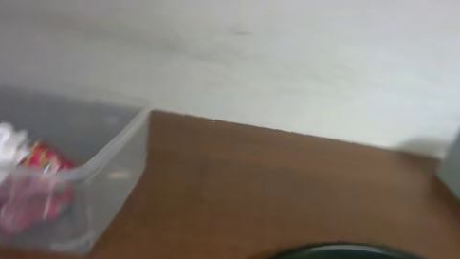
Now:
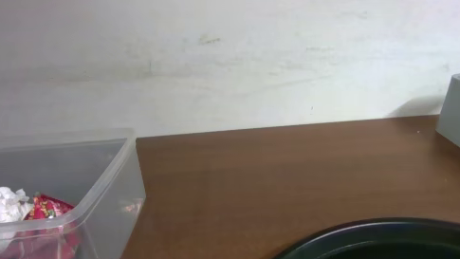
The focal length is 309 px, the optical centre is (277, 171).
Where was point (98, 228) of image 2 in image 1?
[97, 190]
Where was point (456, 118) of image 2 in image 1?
[458, 165]
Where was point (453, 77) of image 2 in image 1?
out of view
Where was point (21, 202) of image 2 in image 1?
[19, 145]
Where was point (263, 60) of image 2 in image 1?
[287, 64]
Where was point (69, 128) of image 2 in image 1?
[78, 82]
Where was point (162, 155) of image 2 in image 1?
[167, 132]
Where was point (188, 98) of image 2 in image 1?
[205, 82]
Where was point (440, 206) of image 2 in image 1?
[428, 246]
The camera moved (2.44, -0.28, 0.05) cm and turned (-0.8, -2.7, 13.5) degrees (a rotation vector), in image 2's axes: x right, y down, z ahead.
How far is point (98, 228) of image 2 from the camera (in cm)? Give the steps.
Match in image 1: (97, 190)
Lens distortion: small
Without the rotation = (97, 190) rotated by (0.8, 2.7, -13.5) degrees = (125, 224)
Parallax in x = 125 − 98 = 27 px
Pixels from centre = 125 − 277 = -152 px
Depth = (focal length × move right − pixels from centre × move ahead) / parallax = (309 × 2.44 − (-152) × 0.05) / 27 = (753.96 − (-7.6)) / 27 = 761.56 / 27 = 28.2 cm
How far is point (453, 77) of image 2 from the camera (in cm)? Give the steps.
Match in image 1: out of view, so can't triangulate
Depth ≈ 52.2 cm
